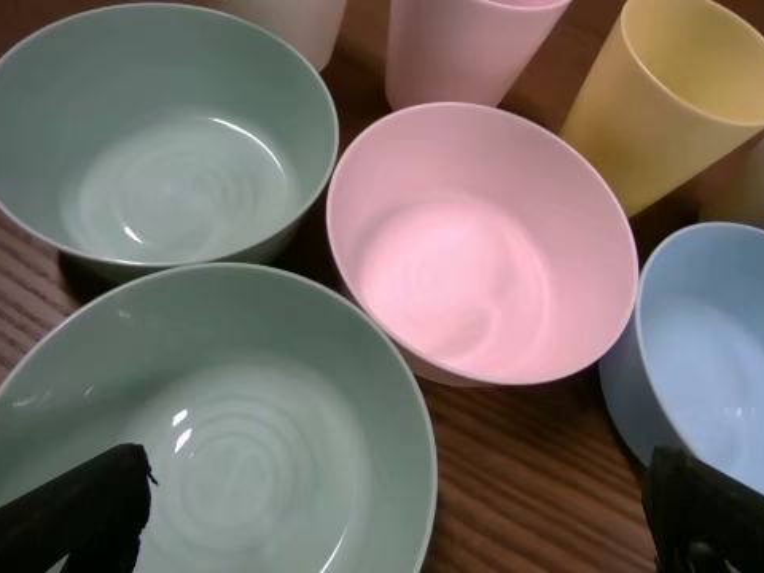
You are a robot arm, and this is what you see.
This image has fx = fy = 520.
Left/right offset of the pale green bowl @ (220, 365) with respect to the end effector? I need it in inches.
left 2.6 in
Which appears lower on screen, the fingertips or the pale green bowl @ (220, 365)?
the fingertips
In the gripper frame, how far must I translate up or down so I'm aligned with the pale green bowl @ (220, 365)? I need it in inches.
down 1.5 in
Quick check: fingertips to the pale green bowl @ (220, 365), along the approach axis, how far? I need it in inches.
around 3.4 in
